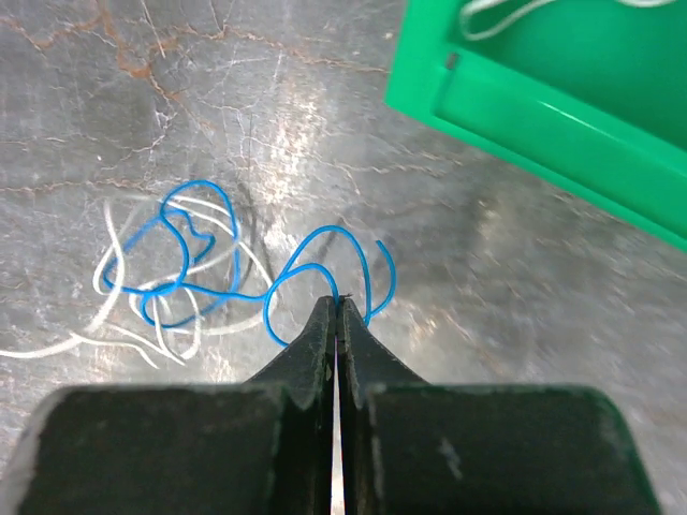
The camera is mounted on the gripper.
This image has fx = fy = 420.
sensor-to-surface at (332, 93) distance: 16 centimeters
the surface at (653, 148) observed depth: 10 centimeters
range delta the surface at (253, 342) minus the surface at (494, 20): 7 centimeters
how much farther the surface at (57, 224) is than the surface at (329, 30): 6 centimeters
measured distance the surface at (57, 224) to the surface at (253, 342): 12 centimeters
